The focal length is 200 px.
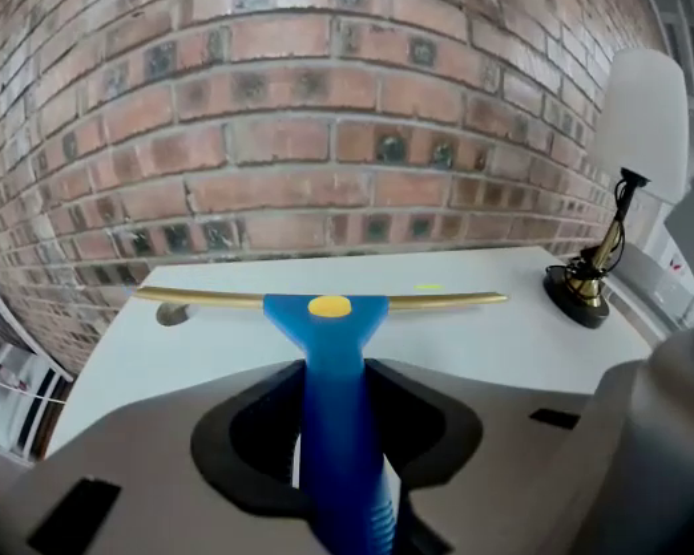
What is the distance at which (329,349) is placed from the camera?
10.8cm

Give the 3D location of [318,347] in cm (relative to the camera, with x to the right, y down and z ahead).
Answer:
(-1.6, 3.9, 10.9)

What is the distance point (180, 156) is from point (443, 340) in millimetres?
376

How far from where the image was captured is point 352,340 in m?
0.113

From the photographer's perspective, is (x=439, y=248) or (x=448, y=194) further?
(x=439, y=248)

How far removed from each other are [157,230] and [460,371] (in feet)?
1.392

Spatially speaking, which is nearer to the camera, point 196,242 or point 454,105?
point 454,105

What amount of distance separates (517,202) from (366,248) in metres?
0.316

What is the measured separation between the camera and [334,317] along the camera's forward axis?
12.5cm

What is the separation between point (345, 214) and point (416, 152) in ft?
0.433

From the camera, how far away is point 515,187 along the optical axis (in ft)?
0.941

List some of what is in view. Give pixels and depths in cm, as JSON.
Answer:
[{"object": "blade", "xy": [447, 300], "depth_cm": 17.4}, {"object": "blue handle", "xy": [339, 412], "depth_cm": 8.6}]

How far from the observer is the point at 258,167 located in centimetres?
21.2

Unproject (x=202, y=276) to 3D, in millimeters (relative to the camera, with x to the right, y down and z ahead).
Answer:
(-207, 2, 251)

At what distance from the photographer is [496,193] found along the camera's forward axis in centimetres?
28.7

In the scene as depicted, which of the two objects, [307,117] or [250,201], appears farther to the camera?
[250,201]

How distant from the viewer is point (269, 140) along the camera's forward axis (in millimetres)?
195

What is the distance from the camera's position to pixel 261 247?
0.910 feet
